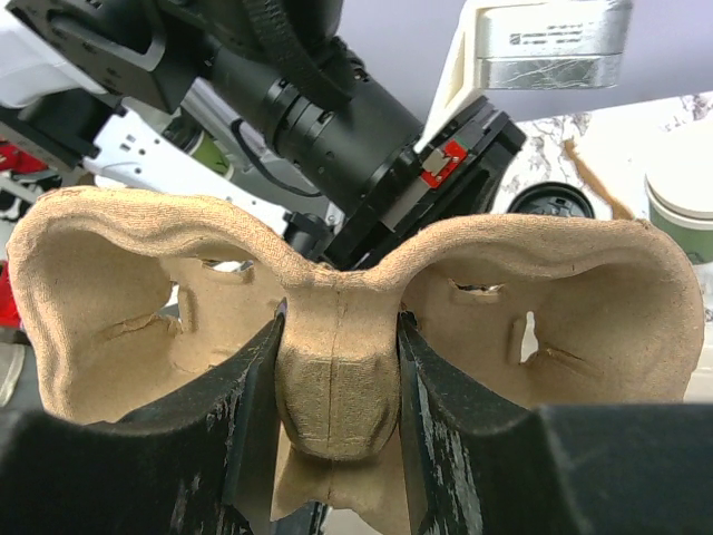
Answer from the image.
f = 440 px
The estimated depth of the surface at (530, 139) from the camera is 57 centimetres.
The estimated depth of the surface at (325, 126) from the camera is 19 centimetres.
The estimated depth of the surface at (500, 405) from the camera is 8 centimetres.
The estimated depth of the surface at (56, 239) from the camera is 13 centimetres.
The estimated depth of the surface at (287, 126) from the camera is 19 centimetres.
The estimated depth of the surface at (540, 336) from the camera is 16 centimetres.
